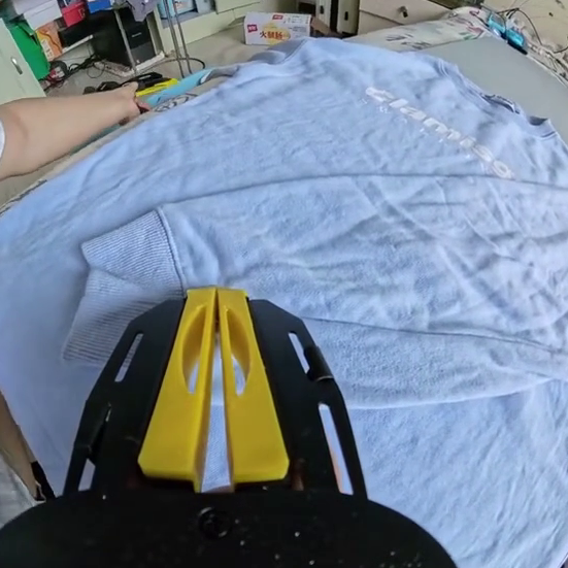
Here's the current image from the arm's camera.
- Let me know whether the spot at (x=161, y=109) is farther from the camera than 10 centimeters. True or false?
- true
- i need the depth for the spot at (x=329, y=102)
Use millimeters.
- Around 359 millimeters.
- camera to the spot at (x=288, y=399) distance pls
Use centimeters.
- 7.5 centimeters, roughly.
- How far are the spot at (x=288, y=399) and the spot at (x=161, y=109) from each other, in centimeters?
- That's roughly 43.7 centimeters.
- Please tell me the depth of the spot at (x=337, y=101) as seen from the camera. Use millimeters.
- Maybe 362 millimeters.
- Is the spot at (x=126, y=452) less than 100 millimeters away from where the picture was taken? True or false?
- true
